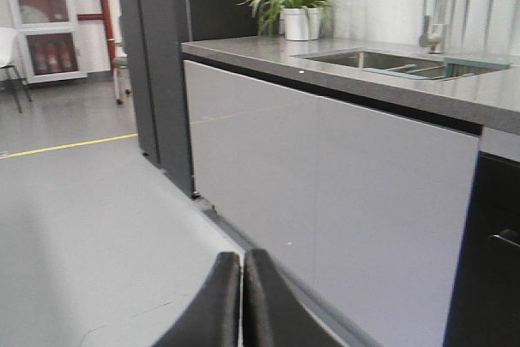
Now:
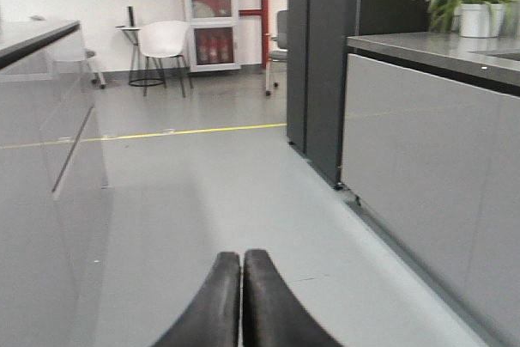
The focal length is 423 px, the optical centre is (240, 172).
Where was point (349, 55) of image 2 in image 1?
[185, 61]
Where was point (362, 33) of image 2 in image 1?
[196, 38]
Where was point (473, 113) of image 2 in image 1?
[297, 116]
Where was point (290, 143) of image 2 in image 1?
[144, 154]
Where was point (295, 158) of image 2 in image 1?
[150, 170]
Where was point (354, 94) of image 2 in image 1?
[195, 102]
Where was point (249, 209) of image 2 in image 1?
[99, 234]
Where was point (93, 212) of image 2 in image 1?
out of view
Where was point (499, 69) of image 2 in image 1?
[314, 72]
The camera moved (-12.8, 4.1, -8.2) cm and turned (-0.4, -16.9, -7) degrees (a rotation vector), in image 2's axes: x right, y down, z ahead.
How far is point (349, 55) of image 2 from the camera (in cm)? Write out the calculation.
Same point in image 1: (185, 61)
Lens distortion: small
Without the rotation = (185, 61) rotated by (0.4, 16.9, 7) degrees = (325, 58)
Disparity in x = 325 - 349 = -24 px
Pixels from centre = 325 - 240 = 85 px
Depth = (focal length × move right - pixels from centre × move ahead) / disparity = (423 × (-12.8) - 85 × (-8.2)) / (-24) = (-5414.4 - (-697)) / (-24) = -4717.4 / (-24) = 196.6 cm
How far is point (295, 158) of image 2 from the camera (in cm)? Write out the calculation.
Same point in image 1: (150, 170)
Lens distortion: small
Without the rotation = (150, 170) rotated by (0.4, 16.9, 7) degrees = (277, 164)
Disparity in x = 277 - 295 = -18 px
Pixels from centre = 277 - 240 = 37 px
Depth = (focal length × move right - pixels from centre × move ahead) / disparity = (423 × (-12.8) - 37 × (-8.2)) / (-18) = (-5414.4 - (-303.4)) / (-18) = -5111 / (-18) = 283.9 cm
